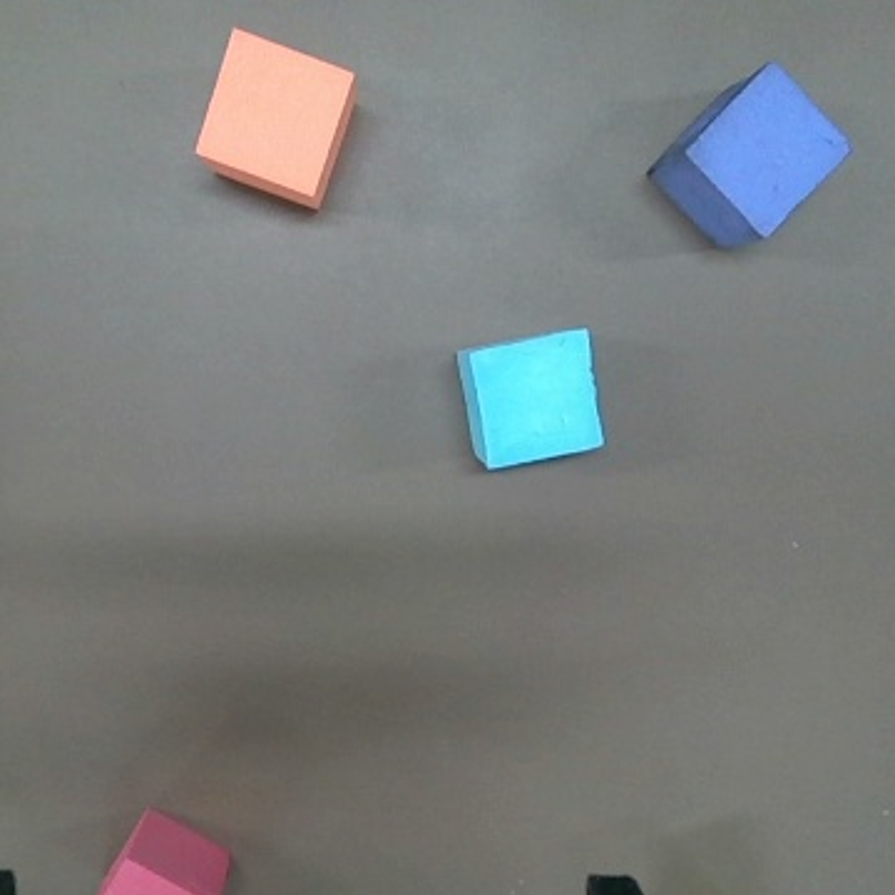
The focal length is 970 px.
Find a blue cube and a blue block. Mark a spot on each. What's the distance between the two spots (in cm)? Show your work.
Blue cube: at (764, 147), depth ~ 45.7 cm
Blue block: at (525, 386), depth ~ 47.9 cm
Difference in the image plane ~ 15.7 cm
Depth difference = 47.9 - 45.7 = 2.2 cm
Total distance = sqrt(difference in the image plane**2 + depth difference**2) = sqrt(15.7**2 + 2.2**2) = 15.9 cm
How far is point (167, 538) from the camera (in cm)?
55.2
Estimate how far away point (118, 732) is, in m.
0.576
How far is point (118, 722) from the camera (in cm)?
57.5
